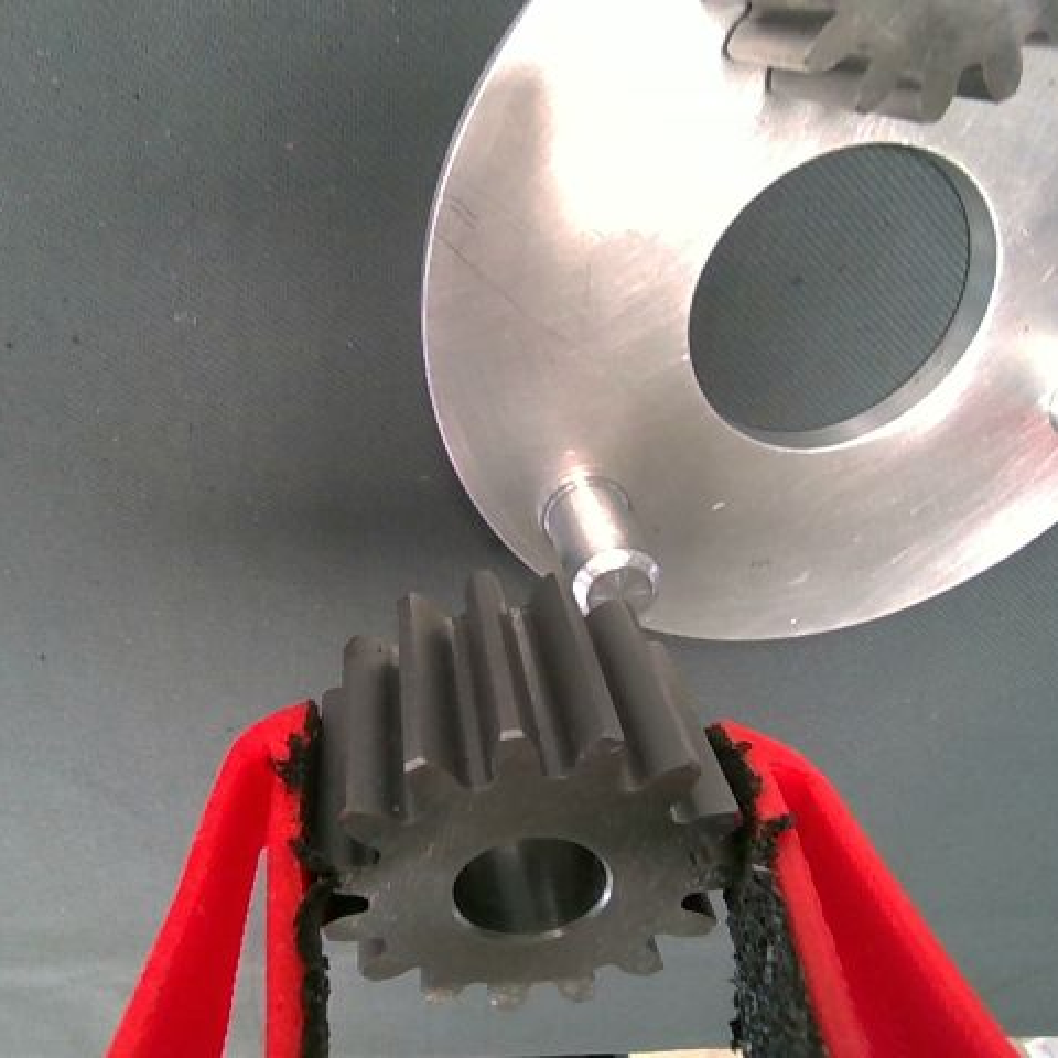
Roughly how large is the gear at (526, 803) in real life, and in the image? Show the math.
Actual size ≈ 4.5 cm
Opposite edges: (513, 1002), (541, 582)
Size in the image = √((541 - 513)² + (1002 - 582)²) = 421 px
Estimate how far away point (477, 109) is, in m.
0.122
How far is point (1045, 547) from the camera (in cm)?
17.4
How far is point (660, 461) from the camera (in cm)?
15.0
